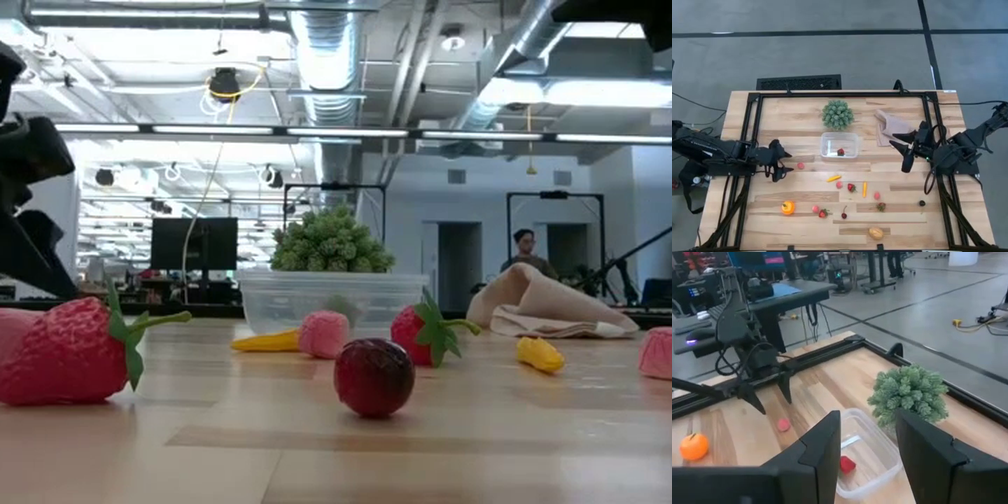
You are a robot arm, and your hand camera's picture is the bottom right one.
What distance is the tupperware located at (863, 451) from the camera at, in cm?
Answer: 44.8
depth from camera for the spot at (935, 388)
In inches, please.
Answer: 15.8
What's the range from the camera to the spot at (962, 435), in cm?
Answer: 44.5
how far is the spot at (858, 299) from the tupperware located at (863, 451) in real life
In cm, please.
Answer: 456.7
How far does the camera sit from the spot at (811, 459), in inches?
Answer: 2.4
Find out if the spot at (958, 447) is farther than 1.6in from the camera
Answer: yes
